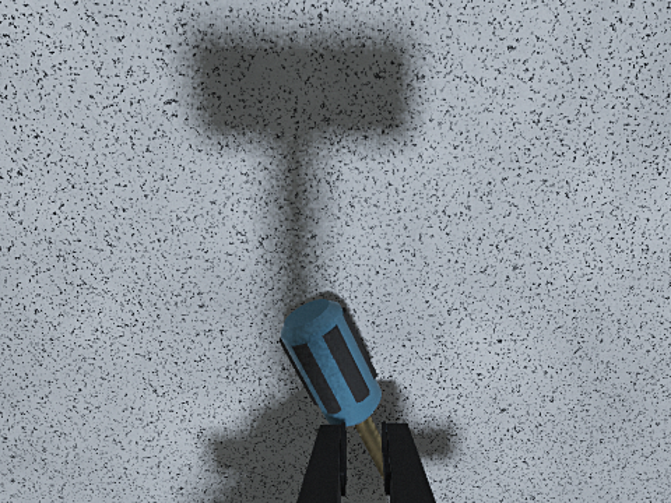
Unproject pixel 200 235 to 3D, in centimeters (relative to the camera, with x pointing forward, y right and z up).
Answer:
(14.2, -4.7, 0.6)

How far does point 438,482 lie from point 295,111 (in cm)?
16.5

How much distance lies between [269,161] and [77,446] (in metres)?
0.145

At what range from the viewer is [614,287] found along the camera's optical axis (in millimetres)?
144

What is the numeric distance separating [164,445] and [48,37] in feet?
0.504

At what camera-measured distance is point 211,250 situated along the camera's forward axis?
0.473ft

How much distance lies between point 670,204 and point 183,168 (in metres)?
0.169

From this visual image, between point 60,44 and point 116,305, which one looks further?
point 116,305

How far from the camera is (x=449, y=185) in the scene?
0.135 meters

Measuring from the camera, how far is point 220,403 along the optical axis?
164mm

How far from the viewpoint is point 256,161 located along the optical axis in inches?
5.28

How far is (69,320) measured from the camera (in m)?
0.154

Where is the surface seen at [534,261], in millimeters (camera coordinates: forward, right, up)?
(142, 73, -4)

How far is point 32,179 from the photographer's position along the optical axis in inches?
5.44

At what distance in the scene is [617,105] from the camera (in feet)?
0.411
